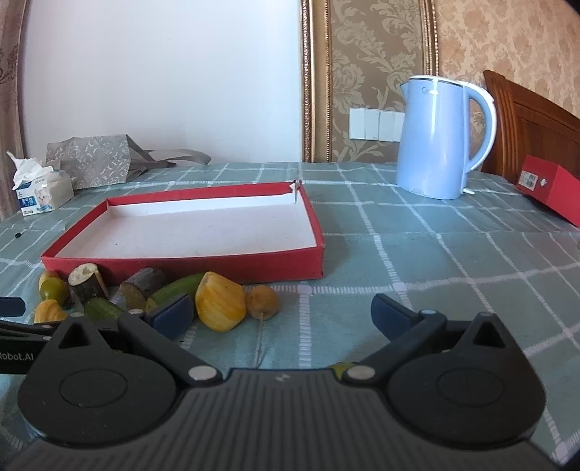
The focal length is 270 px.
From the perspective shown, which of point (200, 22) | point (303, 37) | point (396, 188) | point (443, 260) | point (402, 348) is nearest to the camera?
point (402, 348)

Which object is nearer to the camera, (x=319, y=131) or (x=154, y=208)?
(x=154, y=208)

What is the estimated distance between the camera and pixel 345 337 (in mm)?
190

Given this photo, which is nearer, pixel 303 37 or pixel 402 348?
pixel 402 348

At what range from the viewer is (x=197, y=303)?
18.5cm

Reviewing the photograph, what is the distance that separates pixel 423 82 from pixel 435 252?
0.331m

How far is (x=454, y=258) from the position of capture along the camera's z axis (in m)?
0.275

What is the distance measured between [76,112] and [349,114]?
0.998 metres

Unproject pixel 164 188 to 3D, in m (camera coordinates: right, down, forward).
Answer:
(-0.242, -0.085, 0.520)

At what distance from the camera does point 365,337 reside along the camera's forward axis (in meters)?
0.188

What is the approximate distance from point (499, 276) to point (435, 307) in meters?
0.119

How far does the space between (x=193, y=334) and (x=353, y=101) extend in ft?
2.315

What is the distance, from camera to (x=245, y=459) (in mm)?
32

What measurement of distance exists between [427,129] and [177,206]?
462 millimetres

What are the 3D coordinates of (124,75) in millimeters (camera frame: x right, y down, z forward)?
(-546, -536, 711)

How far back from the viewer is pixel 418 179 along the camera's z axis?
1.524 ft

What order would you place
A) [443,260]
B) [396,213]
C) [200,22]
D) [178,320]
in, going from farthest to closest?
1. [200,22]
2. [396,213]
3. [443,260]
4. [178,320]

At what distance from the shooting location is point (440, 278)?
0.799 feet

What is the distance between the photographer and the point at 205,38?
2.208 feet

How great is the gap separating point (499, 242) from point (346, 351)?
0.989ft

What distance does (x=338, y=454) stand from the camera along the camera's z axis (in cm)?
3.3

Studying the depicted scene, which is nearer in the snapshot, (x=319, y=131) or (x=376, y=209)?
(x=376, y=209)

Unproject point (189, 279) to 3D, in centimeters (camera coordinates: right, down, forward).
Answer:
(-7.5, 4.0, 20.9)
